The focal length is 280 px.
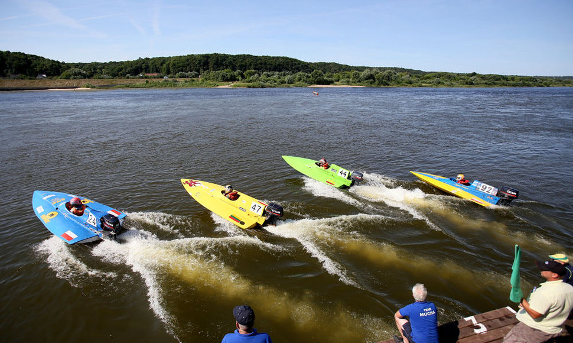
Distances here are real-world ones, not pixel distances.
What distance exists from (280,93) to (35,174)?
221 ft

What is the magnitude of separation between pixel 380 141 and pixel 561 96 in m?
75.9

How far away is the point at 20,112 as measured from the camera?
4116cm

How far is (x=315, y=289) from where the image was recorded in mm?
8977

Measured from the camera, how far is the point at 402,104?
54906 millimetres

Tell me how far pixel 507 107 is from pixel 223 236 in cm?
5728

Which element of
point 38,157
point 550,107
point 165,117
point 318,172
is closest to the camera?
point 318,172

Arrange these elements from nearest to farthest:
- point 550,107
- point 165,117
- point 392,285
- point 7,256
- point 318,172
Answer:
1. point 392,285
2. point 7,256
3. point 318,172
4. point 165,117
5. point 550,107

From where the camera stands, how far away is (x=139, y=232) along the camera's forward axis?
1216 centimetres

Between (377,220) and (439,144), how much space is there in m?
17.1

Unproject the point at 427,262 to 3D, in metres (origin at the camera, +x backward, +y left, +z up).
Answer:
(-10.15, -5.19, -3.32)

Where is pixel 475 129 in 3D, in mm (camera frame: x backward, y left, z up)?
(-31938, -21780, 4874)

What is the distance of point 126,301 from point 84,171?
13674mm

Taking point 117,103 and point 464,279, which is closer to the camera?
point 464,279

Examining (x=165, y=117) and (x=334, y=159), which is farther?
(x=165, y=117)

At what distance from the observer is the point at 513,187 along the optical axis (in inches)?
650

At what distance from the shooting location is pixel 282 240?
11.6 meters

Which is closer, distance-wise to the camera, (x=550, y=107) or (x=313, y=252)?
(x=313, y=252)

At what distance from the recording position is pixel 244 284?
30.2 feet

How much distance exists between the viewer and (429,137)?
2812 cm

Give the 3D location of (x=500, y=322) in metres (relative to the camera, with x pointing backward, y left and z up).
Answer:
(-6.27, -4.85, -3.41)

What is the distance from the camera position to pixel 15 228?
12445 mm

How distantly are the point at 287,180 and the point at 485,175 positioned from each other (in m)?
13.1
